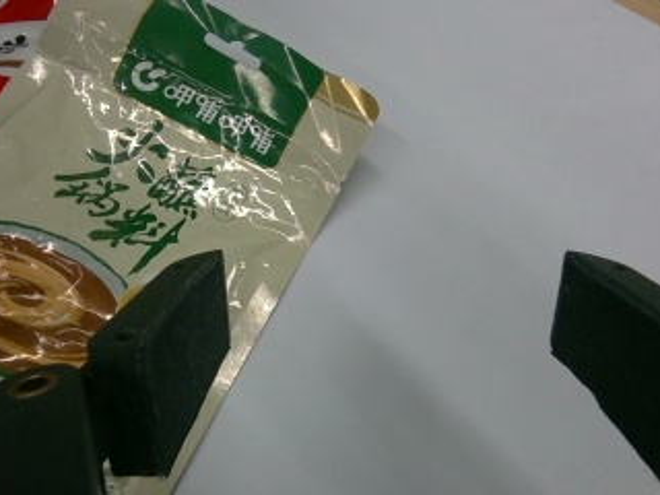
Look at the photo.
what is distance of pixel <436, 380> to the camera
Options: 79 mm | 151 mm
151 mm
Nearer to camera: pixel <496, 436>, or pixel <508, 215>?
Options: pixel <508, 215> | pixel <496, 436>
pixel <496, 436>
Work out how far the cream pouch near <124, 186> is from pixel <586, 409>.
Options: 180 mm | 289 mm
180 mm
Okay, how far behind pixel <586, 409> does pixel <155, 64> sit?
Options: 14 mm | 30 mm
30 mm
What's the depth of the cream pouch near <124, 186> in this frame?
Options: 164 mm | 84 mm
164 mm
Estimate how far from the lens pixel <545, 397> is.
Options: 151 mm | 76 mm | 38 mm
151 mm
Is distance camera to pixel <91, 170> smaller than 70 mm?
Options: No | Yes
No
Quick check: how far is pixel <496, 436> from pixel <545, 397>?
Options: 14 mm | 24 mm
24 mm
